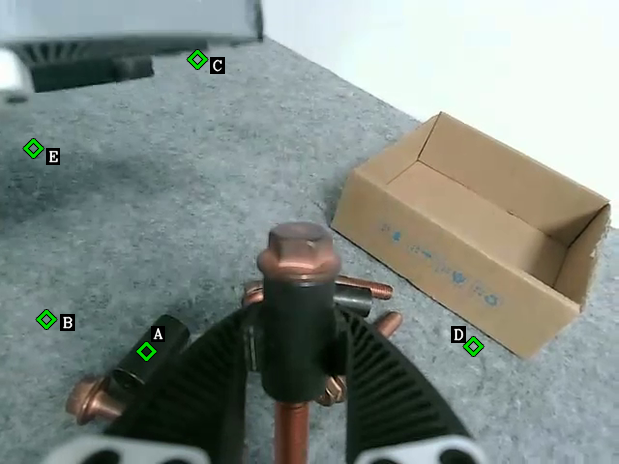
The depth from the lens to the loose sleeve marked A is 19.4 cm.
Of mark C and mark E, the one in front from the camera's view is mark E.
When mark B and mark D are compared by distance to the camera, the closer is mark B.
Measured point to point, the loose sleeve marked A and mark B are 5.7 cm apart.
